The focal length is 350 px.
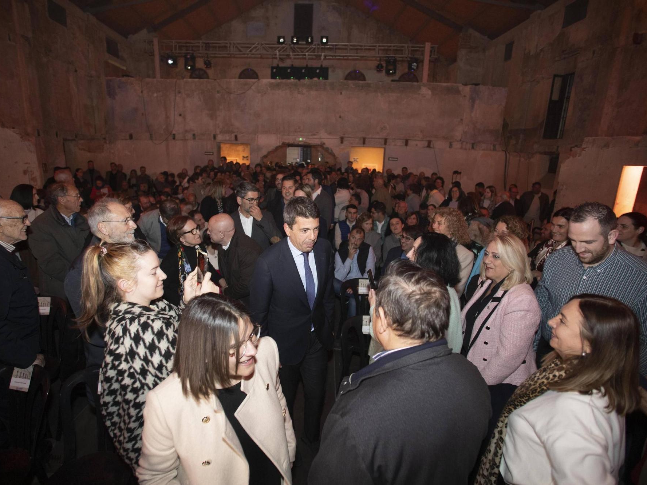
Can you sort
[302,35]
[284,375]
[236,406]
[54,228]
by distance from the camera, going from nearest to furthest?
1. [236,406]
2. [284,375]
3. [54,228]
4. [302,35]

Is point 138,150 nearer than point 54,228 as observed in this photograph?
No

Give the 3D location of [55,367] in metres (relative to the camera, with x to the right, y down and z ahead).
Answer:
(-2.00, 0.93, 2.54)

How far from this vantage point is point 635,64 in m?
7.98

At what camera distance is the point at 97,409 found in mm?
1881

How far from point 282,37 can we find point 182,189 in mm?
11685

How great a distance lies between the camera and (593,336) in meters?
1.44

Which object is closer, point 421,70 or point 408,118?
point 408,118

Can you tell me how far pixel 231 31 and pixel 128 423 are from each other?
67.3ft

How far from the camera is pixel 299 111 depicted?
45.0ft

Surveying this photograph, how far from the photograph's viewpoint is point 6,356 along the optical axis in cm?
201

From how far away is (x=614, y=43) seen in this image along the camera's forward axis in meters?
8.45

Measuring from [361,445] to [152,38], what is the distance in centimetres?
1961

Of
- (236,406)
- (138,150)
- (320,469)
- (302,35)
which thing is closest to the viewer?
(320,469)

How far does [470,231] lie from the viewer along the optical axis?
4000mm

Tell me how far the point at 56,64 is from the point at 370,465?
13786mm

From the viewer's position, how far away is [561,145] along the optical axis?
417 inches

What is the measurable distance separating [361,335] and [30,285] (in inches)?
96.3

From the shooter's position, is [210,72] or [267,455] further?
[210,72]

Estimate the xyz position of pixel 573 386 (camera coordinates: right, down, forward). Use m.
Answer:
(0.96, 0.56, 1.41)

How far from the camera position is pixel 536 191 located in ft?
27.8

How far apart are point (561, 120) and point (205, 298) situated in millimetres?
12781

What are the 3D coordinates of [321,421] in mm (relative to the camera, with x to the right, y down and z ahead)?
(-22, 1462, 2879)
